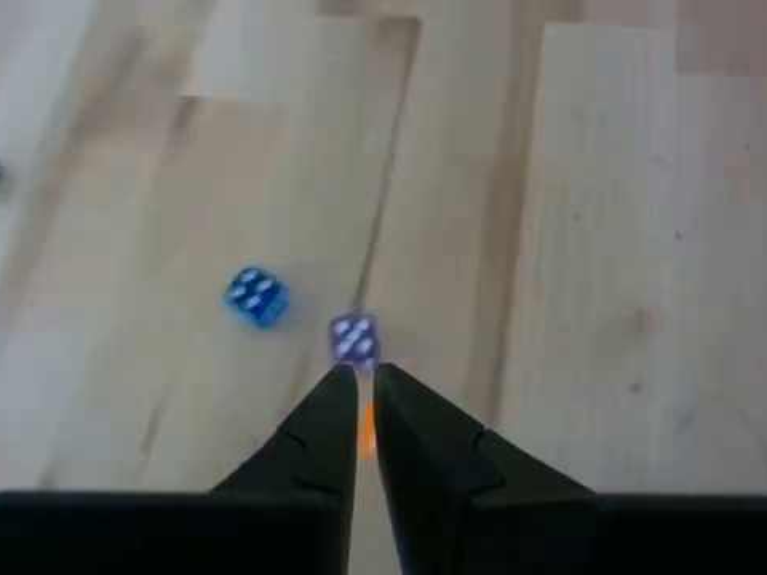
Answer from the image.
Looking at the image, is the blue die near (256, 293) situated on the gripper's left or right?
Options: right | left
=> left
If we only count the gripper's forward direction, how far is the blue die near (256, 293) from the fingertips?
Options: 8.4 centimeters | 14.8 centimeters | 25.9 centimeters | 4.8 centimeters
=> 4.8 centimeters
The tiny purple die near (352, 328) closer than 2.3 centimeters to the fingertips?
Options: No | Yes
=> No
